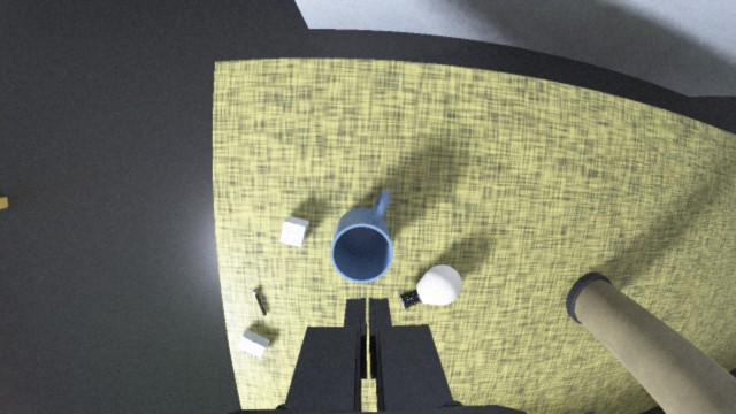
what is distance of the surface at (x=524, y=377) to the camera
Options: 20.6in | 42.0in | 10.0in
-> 20.6in
How far away does the bulb at (x=434, y=288) sit from the point where this was shot?
Options: 35.8in | 163.5in | 16.7in | 76.5in
-> 16.7in
Length of the straight line joining the bolt at (x=259, y=301) and the mug at (x=362, y=243)?
Options: 37.8in | 6.9in | 21.4in | 12.1in
-> 6.9in
Quick check: how far is the bulb at (x=434, y=288) from the surface at (x=518, y=32)?
Options: 39.9in | 70.9in
-> 39.9in
